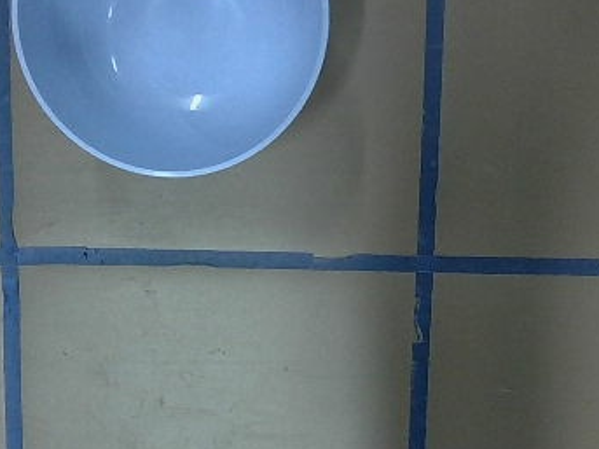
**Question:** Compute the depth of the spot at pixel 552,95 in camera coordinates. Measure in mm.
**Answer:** 450 mm

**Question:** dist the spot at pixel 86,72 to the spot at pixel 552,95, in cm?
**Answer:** 25.1 cm

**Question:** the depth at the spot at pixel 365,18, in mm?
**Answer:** 449 mm

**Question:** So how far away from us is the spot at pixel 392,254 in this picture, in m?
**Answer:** 0.466 m

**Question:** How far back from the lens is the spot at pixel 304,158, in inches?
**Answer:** 18.2 in

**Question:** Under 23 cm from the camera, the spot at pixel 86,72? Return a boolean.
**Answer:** False

